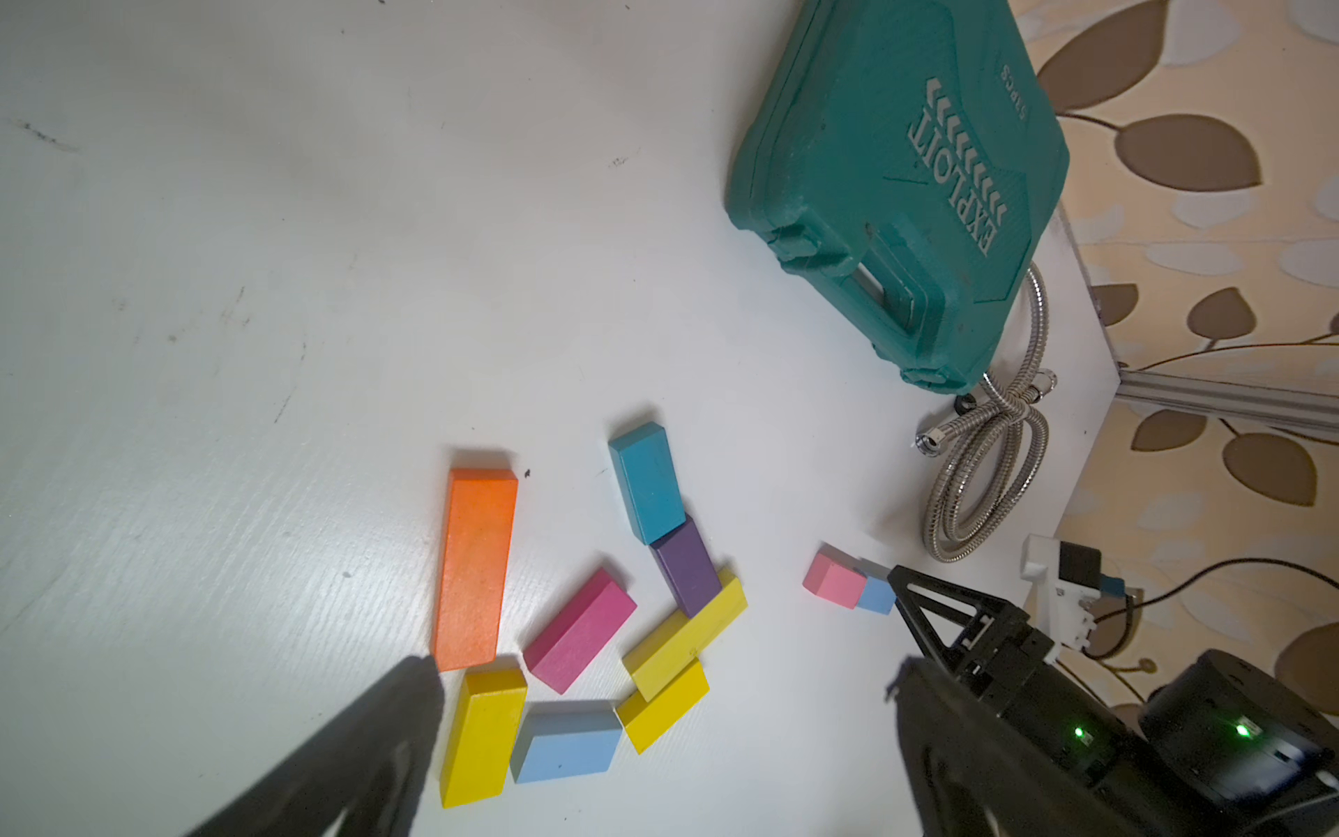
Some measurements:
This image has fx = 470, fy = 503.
Side to side, the width of the pink block near 597,612 is about 3 centimetres.
Taking its longest dimension, the orange block near 481,503 measures about 9 centimetres.
The estimated width of the orange block near 481,503 is 3 centimetres.
The true width of the small light blue block near 644,466 is 3 centimetres.
